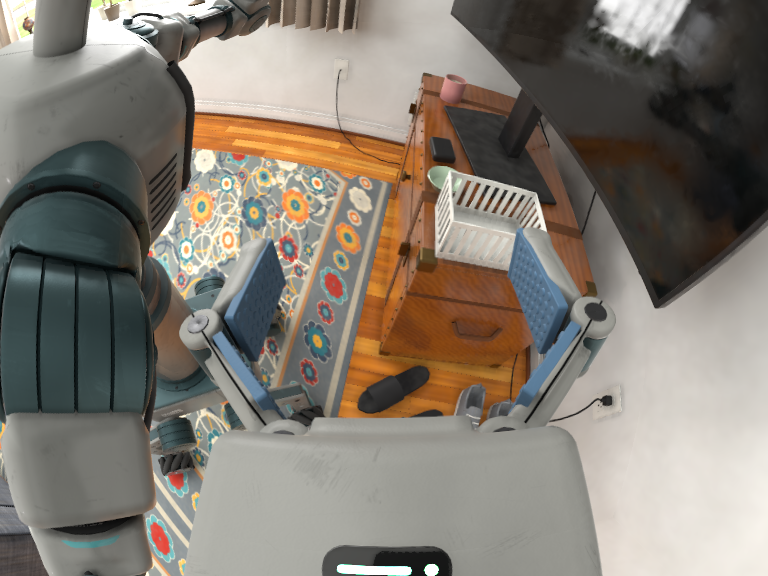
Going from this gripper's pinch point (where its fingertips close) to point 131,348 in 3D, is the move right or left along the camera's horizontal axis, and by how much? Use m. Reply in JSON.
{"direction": "left", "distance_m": 0.132}

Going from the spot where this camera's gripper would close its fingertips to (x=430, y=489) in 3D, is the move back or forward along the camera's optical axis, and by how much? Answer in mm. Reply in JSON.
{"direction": "back", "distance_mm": 89}

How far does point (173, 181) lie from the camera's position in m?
0.286

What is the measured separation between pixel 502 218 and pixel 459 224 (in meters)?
0.220

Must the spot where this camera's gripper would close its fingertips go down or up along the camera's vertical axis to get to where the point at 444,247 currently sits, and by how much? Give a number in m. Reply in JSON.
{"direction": "up", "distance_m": 0.068}

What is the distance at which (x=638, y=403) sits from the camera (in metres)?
0.612

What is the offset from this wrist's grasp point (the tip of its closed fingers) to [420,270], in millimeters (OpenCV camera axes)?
(69, -22, 541)

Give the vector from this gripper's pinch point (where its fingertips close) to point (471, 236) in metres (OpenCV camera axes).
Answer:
(0.182, -0.096, 0.566)

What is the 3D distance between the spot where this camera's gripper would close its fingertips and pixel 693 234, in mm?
452

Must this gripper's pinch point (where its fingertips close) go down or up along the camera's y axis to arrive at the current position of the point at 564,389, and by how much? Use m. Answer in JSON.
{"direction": "down", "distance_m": 0.041}

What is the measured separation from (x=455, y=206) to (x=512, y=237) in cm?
17.9

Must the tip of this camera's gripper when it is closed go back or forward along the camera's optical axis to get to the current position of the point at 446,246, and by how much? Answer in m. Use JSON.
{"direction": "forward", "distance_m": 0.492}

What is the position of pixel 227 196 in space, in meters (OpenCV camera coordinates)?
(-0.704, -0.411, 1.375)

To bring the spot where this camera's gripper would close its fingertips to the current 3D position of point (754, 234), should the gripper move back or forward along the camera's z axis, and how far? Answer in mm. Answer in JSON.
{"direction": "forward", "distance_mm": 91}

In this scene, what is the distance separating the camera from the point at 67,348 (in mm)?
105

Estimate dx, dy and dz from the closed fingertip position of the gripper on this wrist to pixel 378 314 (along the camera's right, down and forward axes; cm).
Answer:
(-2.4, 10.9, 107.9)

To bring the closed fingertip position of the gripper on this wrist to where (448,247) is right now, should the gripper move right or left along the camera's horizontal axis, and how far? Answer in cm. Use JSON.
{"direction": "right", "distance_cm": 11.8}

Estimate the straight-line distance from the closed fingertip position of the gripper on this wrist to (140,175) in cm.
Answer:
21.0

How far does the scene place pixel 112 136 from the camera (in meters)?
0.168

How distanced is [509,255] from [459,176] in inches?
7.34
